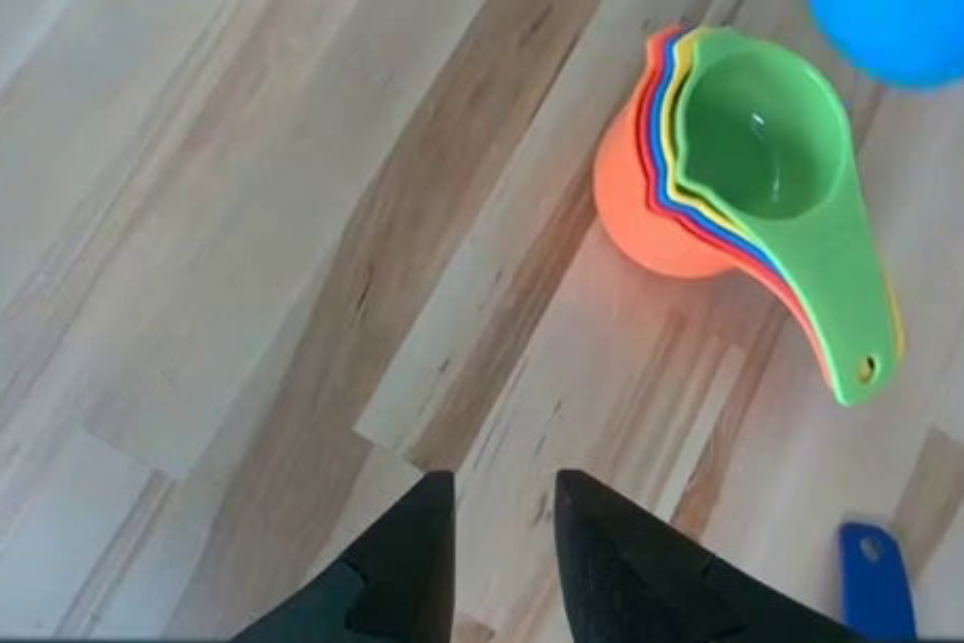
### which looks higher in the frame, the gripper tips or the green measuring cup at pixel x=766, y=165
the green measuring cup at pixel x=766, y=165

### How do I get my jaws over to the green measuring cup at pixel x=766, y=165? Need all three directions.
right by 4.3 inches, up by 1.8 inches and forward by 6.8 inches

